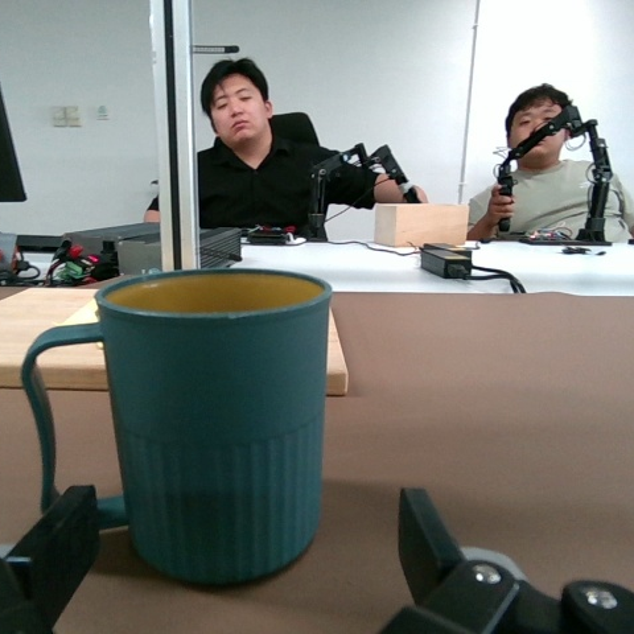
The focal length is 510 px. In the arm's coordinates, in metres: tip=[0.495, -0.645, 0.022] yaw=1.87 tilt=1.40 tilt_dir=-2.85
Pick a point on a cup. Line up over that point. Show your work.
Cup: at (217, 422)
Where the gripper would land: (248, 516)
Gap right in the image ~ -0.009 m
Gap up in the image ~ -0.001 m
Image right, in the arm's axes = (cos(yaw), sin(yaw)) = (cos(1.87), sin(1.87)) = (-0.295, 0.956)
Image up, in the arm's axes = (-sin(yaw), cos(yaw)) = (-0.956, -0.295)
Move = gap right * image right + gap up * image up = -0.009 * (-0.295, 0.956) + (-0.001) * (-0.956, -0.295) = (0.004, -0.008) m
Target = tip + move = (0.495, -0.645) + (0.004, -0.008) = (0.499, -0.653) m
Length of the move = sqrt(0.004**2 + (-0.008)**2) = 0.009 m
Already lined up (within 0.02 m)? 0.009 < 0.02, so yes
